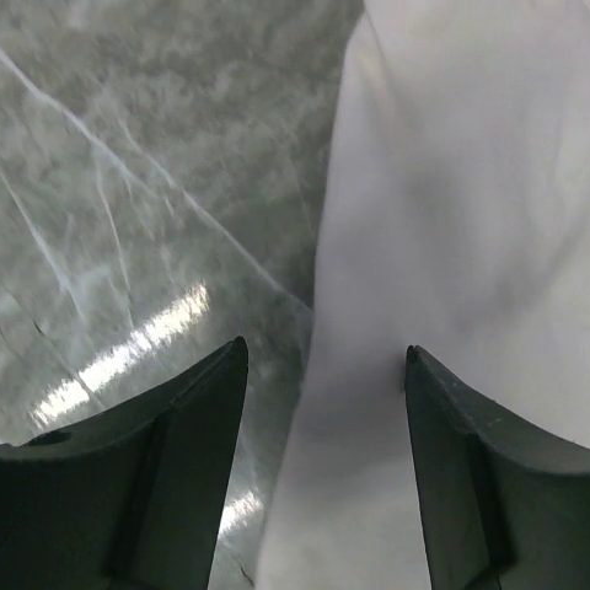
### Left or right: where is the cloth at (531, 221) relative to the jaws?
Right.

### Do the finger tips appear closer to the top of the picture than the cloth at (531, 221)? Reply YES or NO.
NO.

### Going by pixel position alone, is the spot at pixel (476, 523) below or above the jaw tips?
Below.

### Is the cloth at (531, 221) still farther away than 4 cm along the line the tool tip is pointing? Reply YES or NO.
YES.

